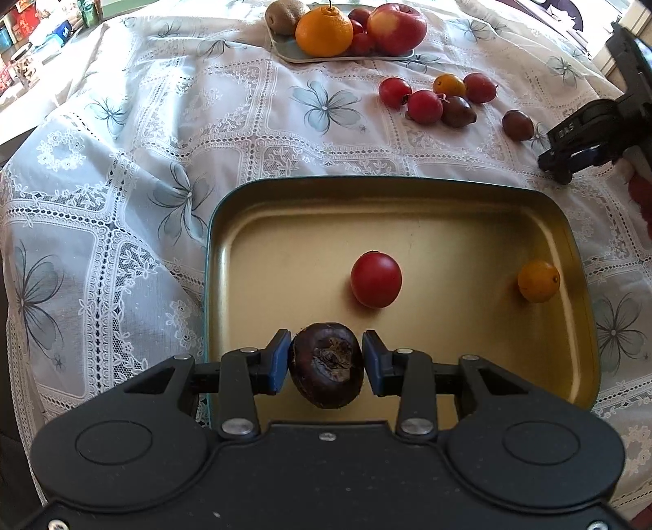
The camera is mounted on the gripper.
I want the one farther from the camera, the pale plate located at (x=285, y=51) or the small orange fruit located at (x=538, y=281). The pale plate.
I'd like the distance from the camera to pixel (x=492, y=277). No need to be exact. About 0.23m.
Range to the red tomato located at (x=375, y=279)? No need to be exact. About 0.19m.
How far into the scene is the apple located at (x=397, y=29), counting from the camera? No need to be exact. About 0.28m.
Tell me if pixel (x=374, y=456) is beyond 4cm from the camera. Yes.
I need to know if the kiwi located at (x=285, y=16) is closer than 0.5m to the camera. Yes.
